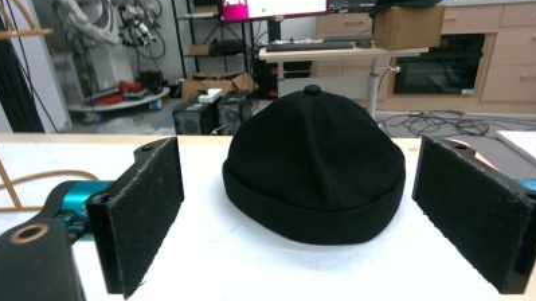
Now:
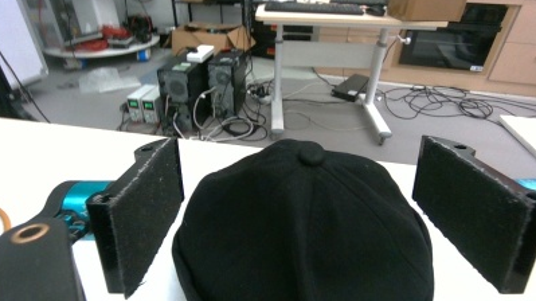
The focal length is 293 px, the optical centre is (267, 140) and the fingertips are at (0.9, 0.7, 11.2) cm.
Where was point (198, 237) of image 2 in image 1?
[239, 158]
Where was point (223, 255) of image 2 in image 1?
[259, 162]
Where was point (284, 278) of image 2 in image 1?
[301, 161]
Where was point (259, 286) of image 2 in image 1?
[286, 171]
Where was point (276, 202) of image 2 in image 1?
[291, 115]
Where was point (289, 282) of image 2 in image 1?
[305, 162]
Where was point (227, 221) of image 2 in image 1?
[259, 141]
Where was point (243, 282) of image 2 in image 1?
[275, 172]
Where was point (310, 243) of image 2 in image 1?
[316, 138]
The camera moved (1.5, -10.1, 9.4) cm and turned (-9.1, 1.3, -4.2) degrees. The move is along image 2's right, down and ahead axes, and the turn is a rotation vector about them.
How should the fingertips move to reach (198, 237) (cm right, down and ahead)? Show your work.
In image 1: (239, 158)
Lens distortion: small
Corrected for the turn = (239, 158) rotated by (9.1, -1.3, 4.2) degrees = (233, 109)
Disparity in y = 109 − 237 = -128 px
Pixels from centre = 109 − 140 = -31 px
Depth = (focal length × move down − pixels from centre × move ahead) ÷ disparity = (293 × (-10.1) − (-31) × 9.4) ÷ (-128) = (-2959.3 − (-291.4)) ÷ (-128) = -2667.9 ÷ (-128) = 20.8 cm
Right of the camera = (x − centre x) × depth ÷ focal length = (198 − 267) × 20.8 ÷ 293 = -4.9 cm
Down from the camera = (y − centre y) × depth ÷ focal length = (237 − 140) × 20.8 ÷ 293 = 6.9 cm
From the fingertips = (right, down, depth) − fingertips = (-4.9, 6.9, 20.8) − (0.9, 0.7, 11.2) = (-5.8, 6.2, 9.6) cm
Would closing now pinch that exact spot? no
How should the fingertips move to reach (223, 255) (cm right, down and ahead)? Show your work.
In image 1: (259, 162)
Lens distortion: small
Corrected for the turn = (259, 162) rotated by (9.1, -1.3, 4.2) degrees = (252, 115)
Disparity in y = 115 − 255 = -140 px
Pixels from centre = 115 − 140 = -25 px
Depth = (focal length × move down − pixels from centre × move ahead) ÷ disparity = (293 × (-10.1) − (-25) × 9.4) ÷ (-140) = (-2959.3 − (-235)) ÷ (-140) = -2724.3 ÷ (-140) = 19.5 cm
Right of the camera = (x − centre x) × depth ÷ focal length = (223 − 267) × 19.5 ÷ 293 = -2.9 cm
Down from the camera = (y − centre y) × depth ÷ focal length = (255 − 140) × 19.5 ÷ 293 = 7.7 cm
From the fingertips = (right, down, depth) − fingertips = (-2.9, 7.7, 19.5) − (0.9, 0.7, 11.2) = (-3.8, 7.0, 8.3) cm
Would closing now pinch that exact spot? no
